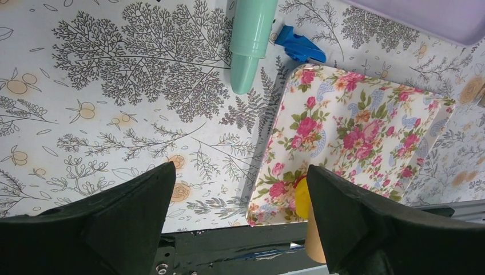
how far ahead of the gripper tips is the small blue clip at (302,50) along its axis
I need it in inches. approximately 4.8 in
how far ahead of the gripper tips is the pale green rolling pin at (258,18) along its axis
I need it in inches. approximately 4.6 in
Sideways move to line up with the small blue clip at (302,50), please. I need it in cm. right 5.4 cm
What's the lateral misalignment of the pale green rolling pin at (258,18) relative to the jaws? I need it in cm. right 1.4 cm
